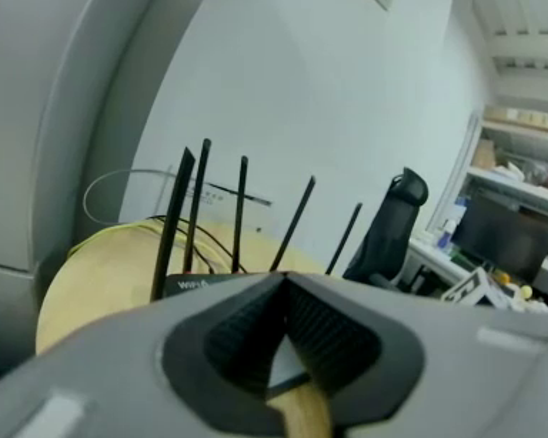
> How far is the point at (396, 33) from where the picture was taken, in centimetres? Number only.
51
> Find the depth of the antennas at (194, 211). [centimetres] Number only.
26
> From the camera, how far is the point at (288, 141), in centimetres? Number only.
58
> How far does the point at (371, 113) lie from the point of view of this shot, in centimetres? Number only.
63
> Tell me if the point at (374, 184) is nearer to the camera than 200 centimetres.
Yes.
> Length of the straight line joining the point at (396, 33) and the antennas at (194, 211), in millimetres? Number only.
862
